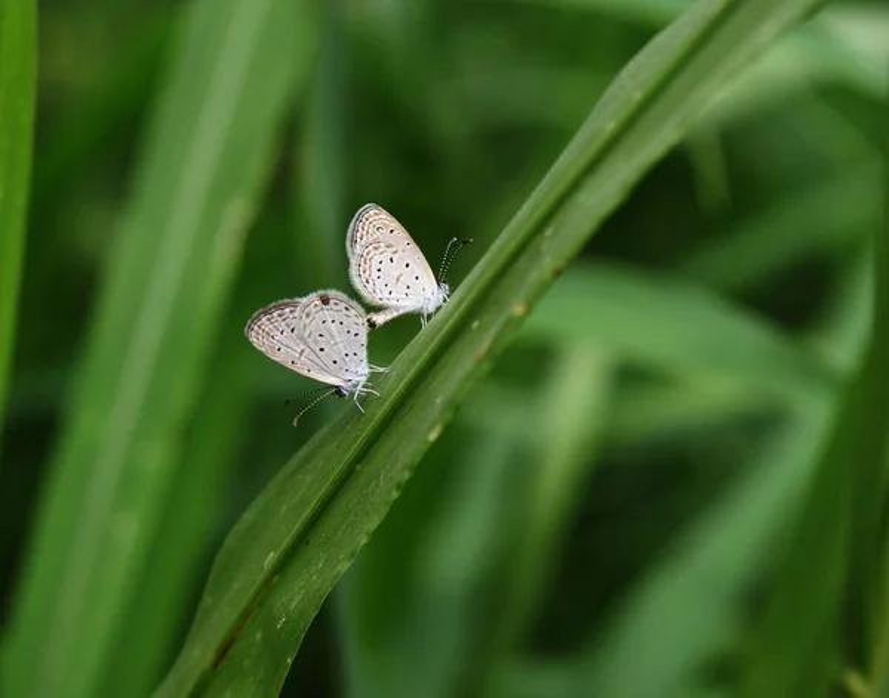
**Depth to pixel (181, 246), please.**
around 199 mm

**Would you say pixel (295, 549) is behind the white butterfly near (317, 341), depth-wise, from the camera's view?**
no

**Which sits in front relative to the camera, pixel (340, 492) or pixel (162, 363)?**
pixel (340, 492)

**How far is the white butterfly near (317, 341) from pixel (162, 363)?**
around 51 mm

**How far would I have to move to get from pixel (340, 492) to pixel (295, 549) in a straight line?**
around 5 mm

